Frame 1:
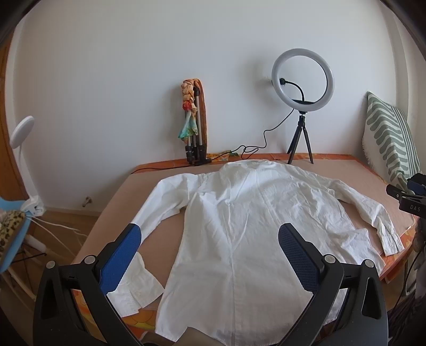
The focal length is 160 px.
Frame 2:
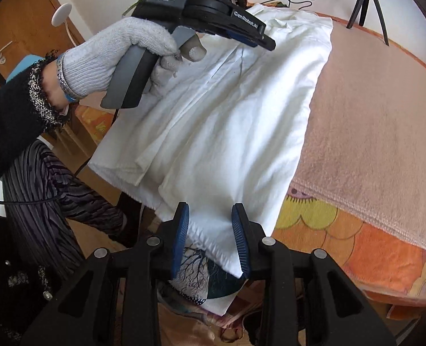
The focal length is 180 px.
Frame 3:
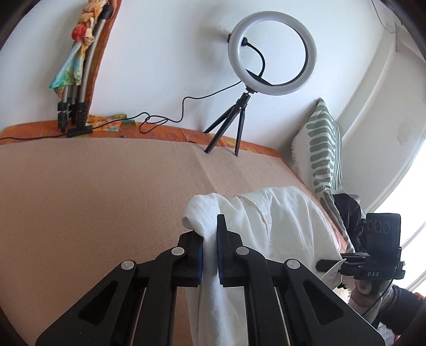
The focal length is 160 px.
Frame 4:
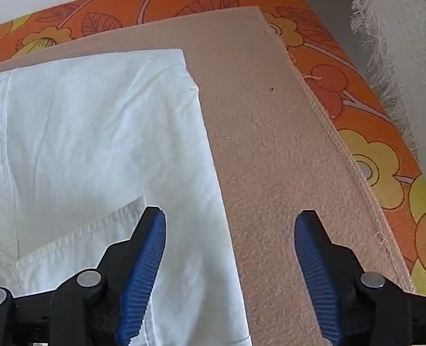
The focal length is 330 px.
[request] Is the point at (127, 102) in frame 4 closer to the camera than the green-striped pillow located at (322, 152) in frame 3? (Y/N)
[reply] Y
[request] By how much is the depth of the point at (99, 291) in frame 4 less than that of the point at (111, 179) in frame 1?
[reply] 696 mm
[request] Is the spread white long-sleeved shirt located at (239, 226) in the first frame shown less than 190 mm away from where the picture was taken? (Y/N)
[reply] N
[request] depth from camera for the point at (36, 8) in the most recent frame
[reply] 307 mm
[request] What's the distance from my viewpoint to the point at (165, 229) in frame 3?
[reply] 239 mm
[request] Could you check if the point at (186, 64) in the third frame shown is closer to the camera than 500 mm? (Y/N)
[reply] Y
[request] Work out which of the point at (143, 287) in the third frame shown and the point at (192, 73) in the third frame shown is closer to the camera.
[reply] the point at (143, 287) in the third frame shown
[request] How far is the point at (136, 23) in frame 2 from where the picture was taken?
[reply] 92 mm
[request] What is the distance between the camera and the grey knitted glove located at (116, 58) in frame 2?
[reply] 111 mm
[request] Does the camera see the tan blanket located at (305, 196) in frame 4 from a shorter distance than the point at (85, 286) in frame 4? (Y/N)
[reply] N
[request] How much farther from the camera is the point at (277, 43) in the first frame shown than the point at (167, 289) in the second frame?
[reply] 76 mm
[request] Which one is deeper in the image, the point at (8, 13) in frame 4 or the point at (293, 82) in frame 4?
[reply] the point at (8, 13) in frame 4
